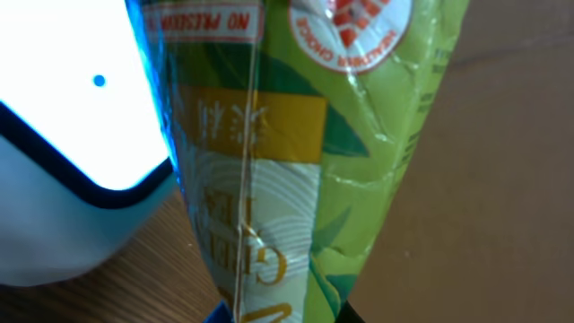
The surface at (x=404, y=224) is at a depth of 11 in.
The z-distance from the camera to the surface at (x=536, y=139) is 8 in.
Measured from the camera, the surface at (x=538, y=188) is 8 in away.
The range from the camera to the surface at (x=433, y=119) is 8 in.
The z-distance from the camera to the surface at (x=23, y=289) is 5 in.
